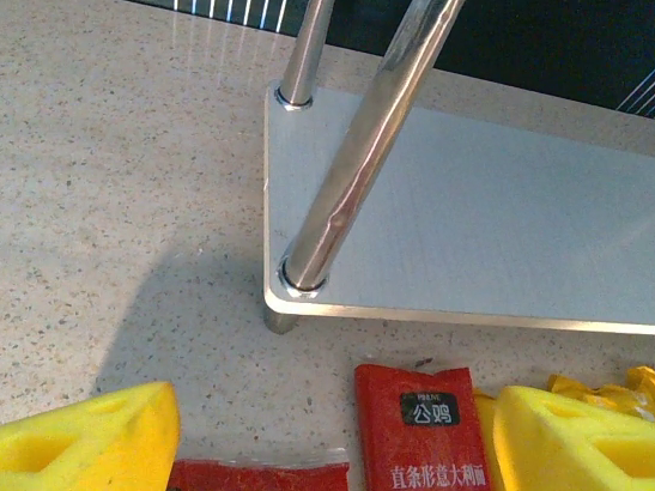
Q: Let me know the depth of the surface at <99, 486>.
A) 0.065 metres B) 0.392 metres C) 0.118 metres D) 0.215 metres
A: A)
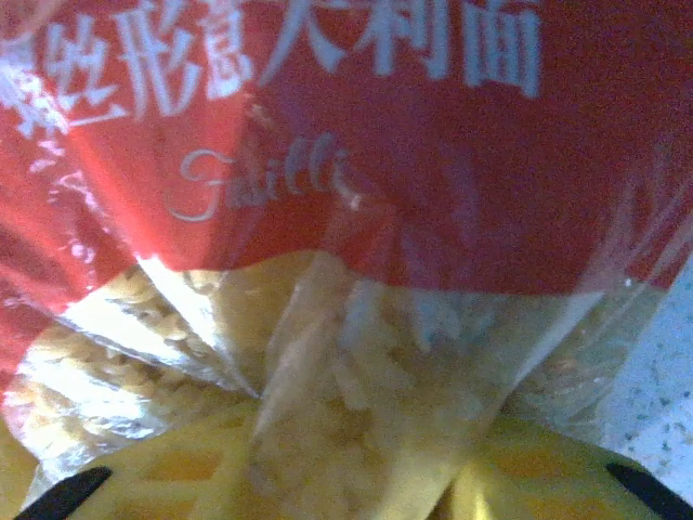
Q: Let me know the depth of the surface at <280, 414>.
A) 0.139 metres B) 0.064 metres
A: B)
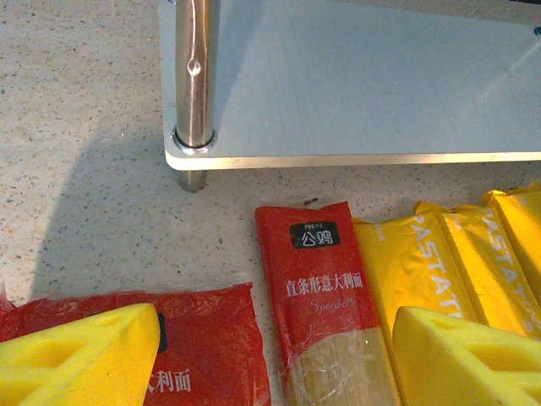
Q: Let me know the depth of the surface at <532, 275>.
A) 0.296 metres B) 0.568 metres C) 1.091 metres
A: A)
